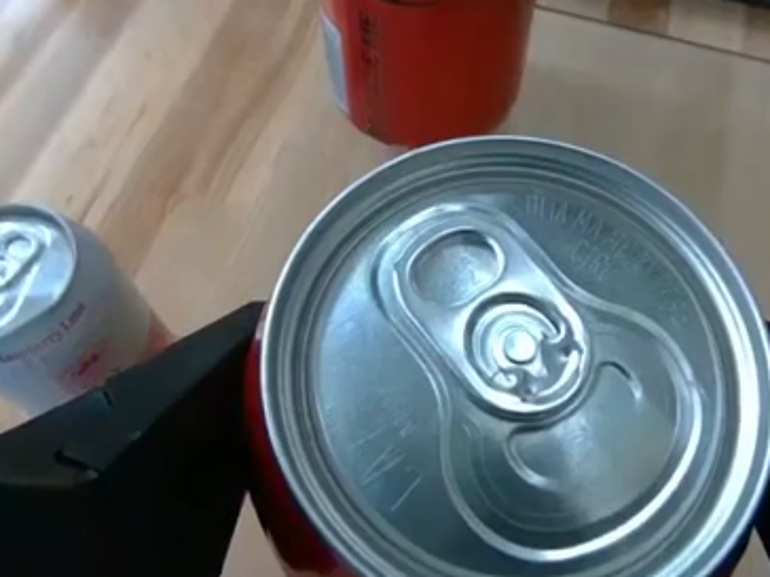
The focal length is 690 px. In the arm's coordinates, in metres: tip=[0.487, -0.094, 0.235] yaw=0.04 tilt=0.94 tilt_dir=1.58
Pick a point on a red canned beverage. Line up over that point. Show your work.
Red canned beverage: pixel (521, 358)
Going straight down, the gripper lands at: (493, 337)
Offset right in the picture ≈ -0.001 m
Offset up in the picture ≈ -0.016 m
Picture right, in the arm's axes = (cos(yaw), sin(yaw)) = (cos(0.04), sin(0.04)) = (0.999, 0.040)
Picture up, in the arm's axes = (-sin(yaw), cos(yaw)) = (-0.040, 0.999)
Move = offset right × picture right + offset up × picture up = -0.001 × (0.999, 0.040) + (-0.016) × (-0.040, 0.999) = (0.000, -0.016) m
Target = tip + move = (0.487, -0.094) + (0.000, -0.016) = (0.487, -0.110) m
Length of the move = √(0.000² + (-0.016)²) = 0.016 m
Lined up already (within 0.02 m)? 0.016 < 0.02, so yes
